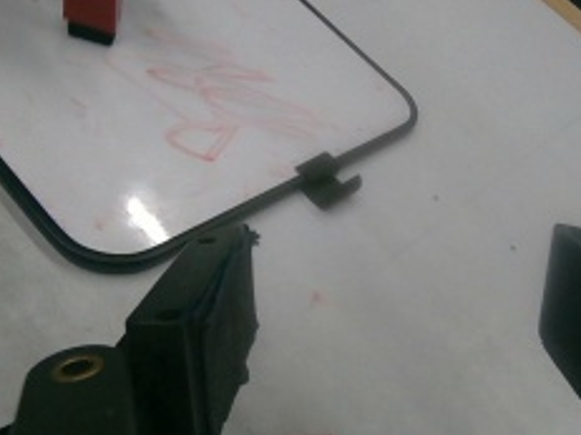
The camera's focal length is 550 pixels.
[request] What's the camera depth reading for the small black clip @ 328,182?
[reply] 19.6 centimeters
[request] Which of pixel 3,418 and pixel 416,46 is at the greater distance from the camera?
[reply] pixel 416,46
[request] What's the depth of pixel 280,1 in this frame?
[reply] 26.2 centimeters
[request] Is pixel 466,28 less than 20 centimeters away from where the picture was taken? (yes/no)
[reply] no
[request] which of pixel 549,21 and pixel 154,106 does the camera see from farther away
[reply] pixel 549,21
[request] Judge whether pixel 64,202 lies more than 7 centimeters away from the camera. (yes/no)
[reply] yes
